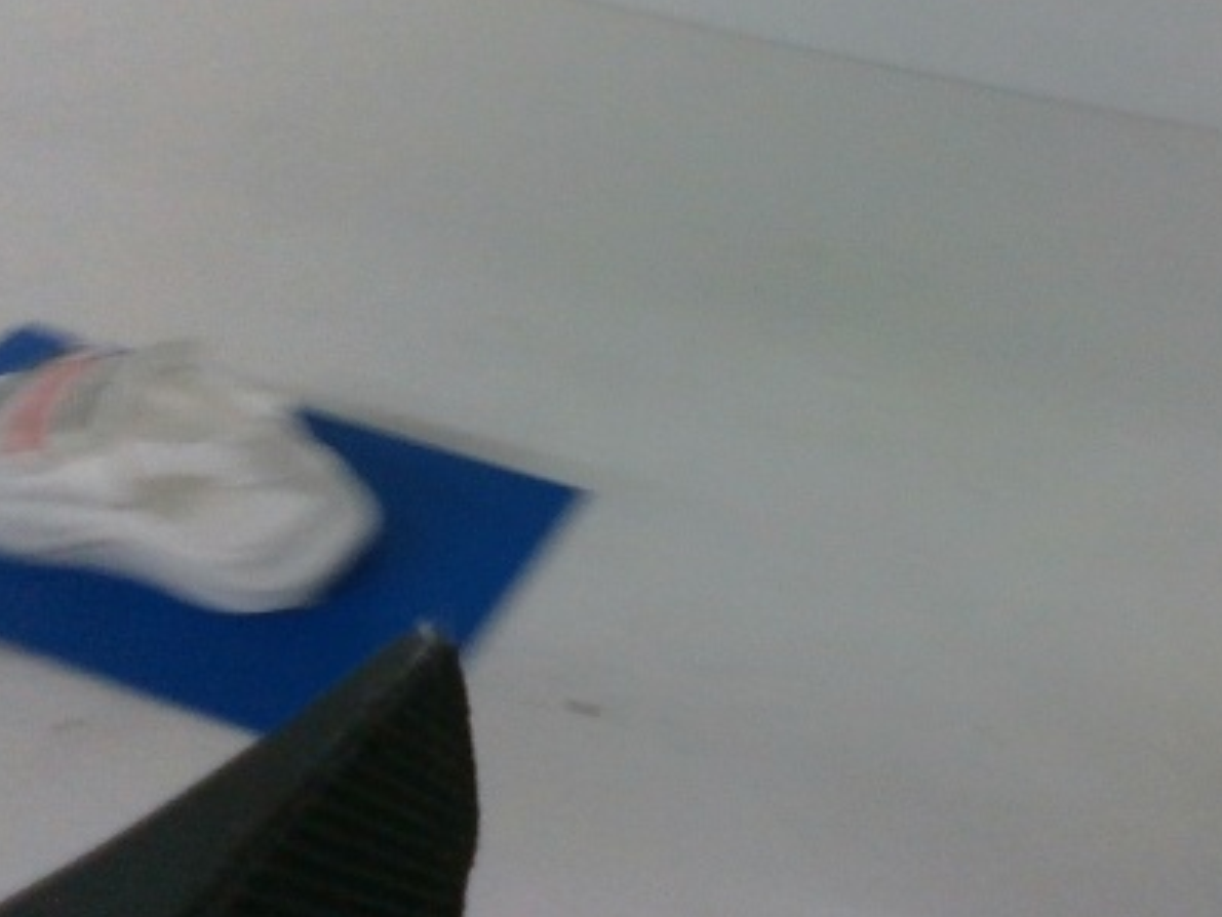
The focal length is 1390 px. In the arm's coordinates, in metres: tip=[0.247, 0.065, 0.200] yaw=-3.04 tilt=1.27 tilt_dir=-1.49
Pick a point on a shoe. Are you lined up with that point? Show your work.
Shoe: at (130, 472)
Spot straight below the gripper: below the picture
Offset right in the picture: about -0.168 m
Offset up in the picture: about 0.183 m
Picture right, in the arm's axes = (cos(yaw), sin(yaw)) = (cos(-3.04), sin(-3.04)) = (-0.995, -0.101)
Picture up, in the arm's axes = (-sin(yaw), cos(yaw)) = (0.101, -0.995)
Move = offset right * picture right + offset up * picture up = -0.168 * (-0.995, -0.101) + 0.183 * (0.101, -0.995) = (0.186, -0.165) m
New position = tip + move = (0.247, 0.065) + (0.186, -0.165) = (0.433, -0.100) m
Length of the move = sqrt(0.186^2 + (-0.165)^2) = 0.249 m
Lined up (within 0.02 m)? 0.249 >= 0.02, so no
